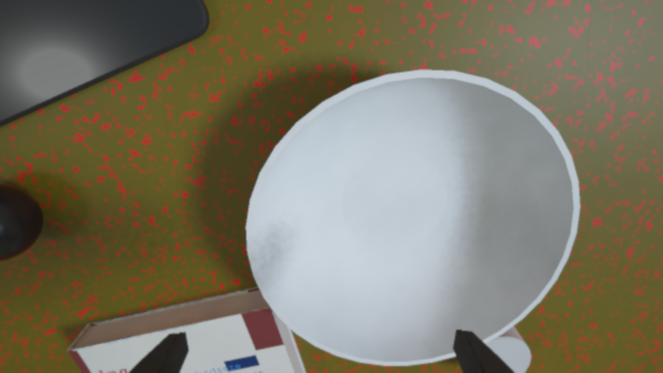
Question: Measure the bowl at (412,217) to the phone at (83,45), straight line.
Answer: About 199 mm.

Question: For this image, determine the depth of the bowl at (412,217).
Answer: Depth: 229 mm.

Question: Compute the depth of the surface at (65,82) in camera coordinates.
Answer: The depth is 188 mm.

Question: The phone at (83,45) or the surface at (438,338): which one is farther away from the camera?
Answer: The surface at (438,338) is the farther one.

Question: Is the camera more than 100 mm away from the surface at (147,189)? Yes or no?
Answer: yes

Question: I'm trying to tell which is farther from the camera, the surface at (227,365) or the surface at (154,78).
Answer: The surface at (227,365) is farther.

